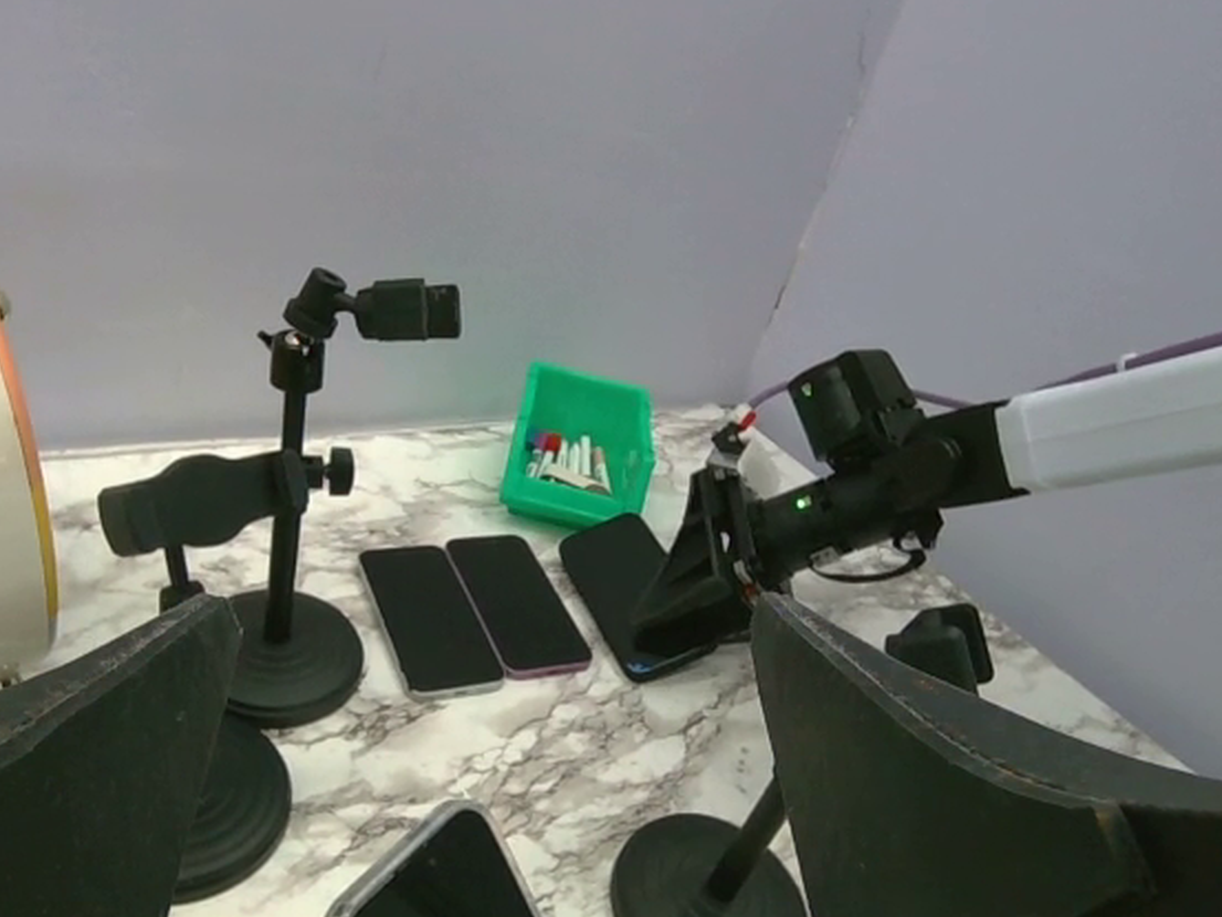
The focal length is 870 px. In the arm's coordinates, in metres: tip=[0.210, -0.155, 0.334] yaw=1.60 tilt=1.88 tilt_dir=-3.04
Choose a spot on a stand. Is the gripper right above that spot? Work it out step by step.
Stand: at (710, 913)
Where the gripper would land: below the image
Gap right in the image ≈ 0.176 m
Gap up in the image ≈ 0.160 m
Image right, in the arm's axes = (cos(yaw), sin(yaw)) = (cos(1.60), sin(1.60)) = (-0.029, 1.000)
Image up, in the arm's axes = (-sin(yaw), cos(yaw)) = (-1.000, -0.029)
Move = gap right * image right + gap up * image up = 0.176 * (-0.029, 1.000) + 0.160 * (-1.000, -0.029) = (-0.165, 0.171) m
Target = tip + move = (0.210, -0.155) + (-0.165, 0.171) = (0.045, 0.016) m
Distance to move = sqrt((-0.165)^2 + 0.171^2) = 0.238 m
Lined up (within 0.02 m)? 0.238 >= 0.02, so no
